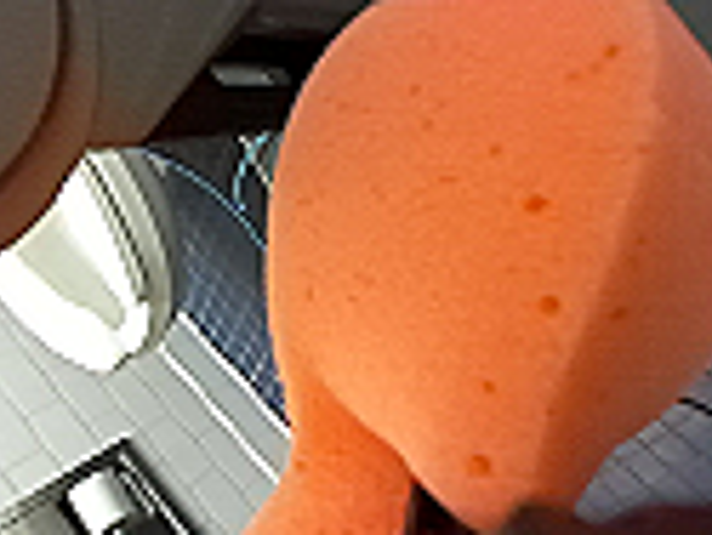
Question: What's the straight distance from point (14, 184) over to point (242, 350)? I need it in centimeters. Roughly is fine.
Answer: About 115 centimeters, straight-line.

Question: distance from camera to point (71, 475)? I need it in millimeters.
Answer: 1064 millimeters or so.

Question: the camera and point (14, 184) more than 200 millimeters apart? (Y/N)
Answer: N

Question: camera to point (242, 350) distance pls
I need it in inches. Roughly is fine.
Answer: Maybe 48 inches.

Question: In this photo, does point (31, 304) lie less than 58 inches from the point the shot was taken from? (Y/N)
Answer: Y

